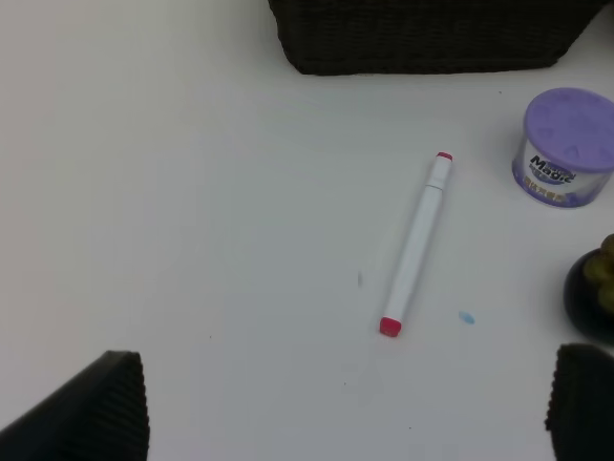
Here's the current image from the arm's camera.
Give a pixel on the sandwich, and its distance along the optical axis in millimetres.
I can't see the sandwich here.

